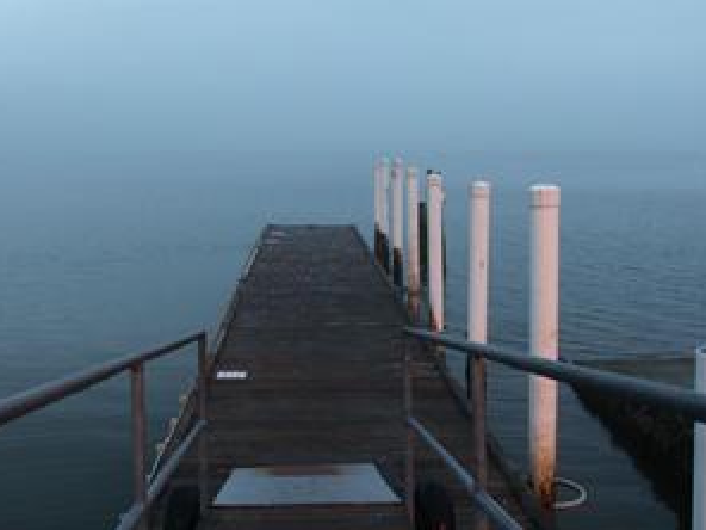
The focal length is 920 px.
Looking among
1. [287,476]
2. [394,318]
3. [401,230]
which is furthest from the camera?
[401,230]

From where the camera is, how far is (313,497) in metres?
5.12

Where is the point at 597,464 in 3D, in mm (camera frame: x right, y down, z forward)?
(2833, 2336, 10720)

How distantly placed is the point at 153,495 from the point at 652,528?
6969 mm

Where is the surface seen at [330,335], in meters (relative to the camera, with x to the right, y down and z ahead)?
(-0.30, 0.91, 11.63)

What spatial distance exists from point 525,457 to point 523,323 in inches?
355

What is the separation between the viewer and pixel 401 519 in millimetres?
4609

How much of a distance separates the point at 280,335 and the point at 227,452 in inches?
188

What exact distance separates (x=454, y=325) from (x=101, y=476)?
36.2 feet

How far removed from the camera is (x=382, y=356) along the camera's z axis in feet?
34.3

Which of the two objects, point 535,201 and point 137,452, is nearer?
point 137,452

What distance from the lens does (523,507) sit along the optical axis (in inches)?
223

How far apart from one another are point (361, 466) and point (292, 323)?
6.32 m

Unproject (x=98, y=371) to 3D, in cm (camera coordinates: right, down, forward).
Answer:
(-74, 31, 263)

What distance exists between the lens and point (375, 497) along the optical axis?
16.7 feet

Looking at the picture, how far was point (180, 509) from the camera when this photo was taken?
183 inches

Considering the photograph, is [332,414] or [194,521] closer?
[194,521]

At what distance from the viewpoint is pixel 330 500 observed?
5.04 meters

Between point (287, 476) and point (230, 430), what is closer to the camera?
point (287, 476)

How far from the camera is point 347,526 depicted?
4.53 meters

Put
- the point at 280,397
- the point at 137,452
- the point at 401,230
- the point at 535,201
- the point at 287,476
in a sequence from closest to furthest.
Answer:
the point at 137,452
the point at 287,476
the point at 535,201
the point at 280,397
the point at 401,230

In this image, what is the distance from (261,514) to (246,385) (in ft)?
14.1

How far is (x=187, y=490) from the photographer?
4.85 meters
